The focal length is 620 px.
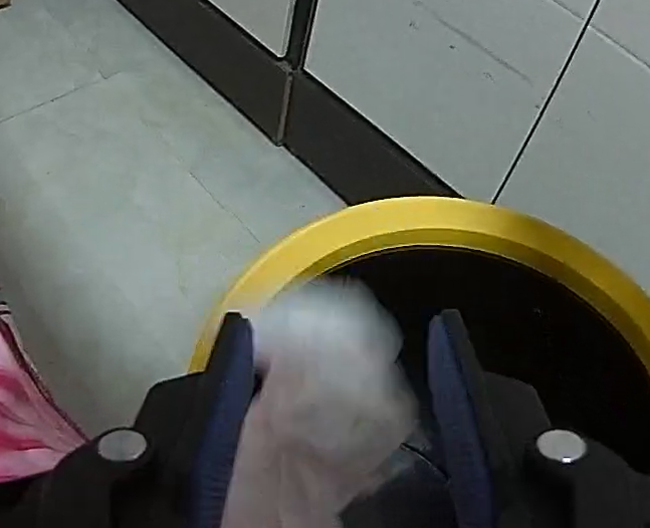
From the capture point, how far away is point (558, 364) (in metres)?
0.36

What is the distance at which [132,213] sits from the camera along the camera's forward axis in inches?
37.65

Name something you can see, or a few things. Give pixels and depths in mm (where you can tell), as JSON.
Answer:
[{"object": "white wad", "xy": [327, 425]}, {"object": "yellow-rimmed bin", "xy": [577, 357], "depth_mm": 353}]

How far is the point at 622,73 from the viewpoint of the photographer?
552 mm

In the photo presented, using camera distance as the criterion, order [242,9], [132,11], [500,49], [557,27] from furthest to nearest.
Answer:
[132,11] → [242,9] → [500,49] → [557,27]

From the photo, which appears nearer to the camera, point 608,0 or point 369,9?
point 608,0

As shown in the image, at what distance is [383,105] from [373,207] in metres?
0.55

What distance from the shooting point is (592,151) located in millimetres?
628

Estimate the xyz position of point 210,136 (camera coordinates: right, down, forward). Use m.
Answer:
(-0.209, -0.229, 1.087)

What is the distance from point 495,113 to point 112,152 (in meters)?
0.66

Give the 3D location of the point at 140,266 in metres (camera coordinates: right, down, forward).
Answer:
(-0.278, 0.008, 0.905)

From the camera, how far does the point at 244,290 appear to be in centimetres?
27.9

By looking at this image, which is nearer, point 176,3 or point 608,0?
point 608,0

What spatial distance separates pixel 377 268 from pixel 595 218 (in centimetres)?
44.4

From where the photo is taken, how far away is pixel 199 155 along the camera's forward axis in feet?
3.45

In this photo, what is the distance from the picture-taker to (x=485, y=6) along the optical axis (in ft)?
2.06

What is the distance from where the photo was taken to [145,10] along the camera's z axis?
47.23 inches

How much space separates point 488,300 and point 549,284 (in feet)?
0.13
